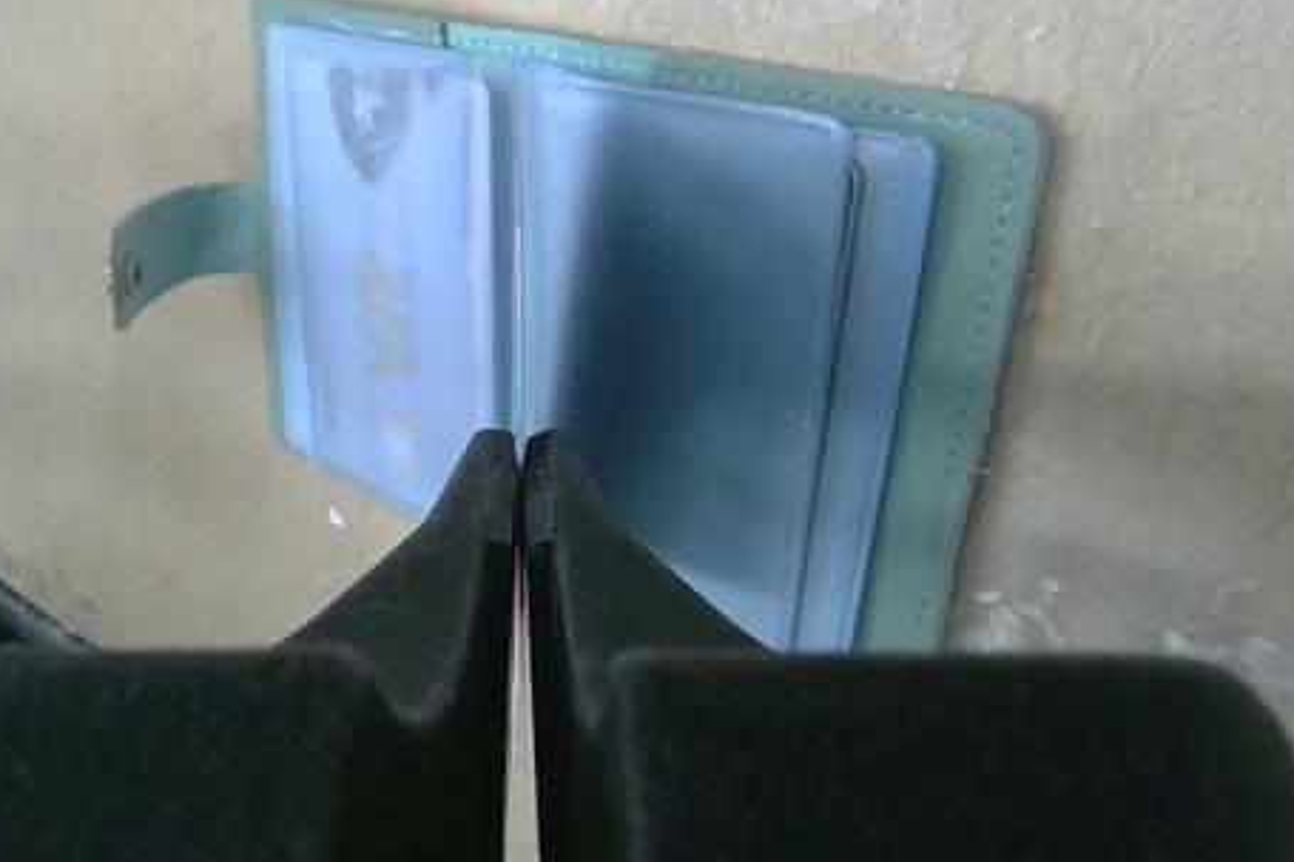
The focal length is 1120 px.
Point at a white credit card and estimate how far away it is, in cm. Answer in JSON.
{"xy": [382, 132], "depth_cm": 20.6}
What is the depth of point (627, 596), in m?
0.09
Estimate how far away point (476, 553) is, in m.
0.10
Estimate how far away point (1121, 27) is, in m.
0.13
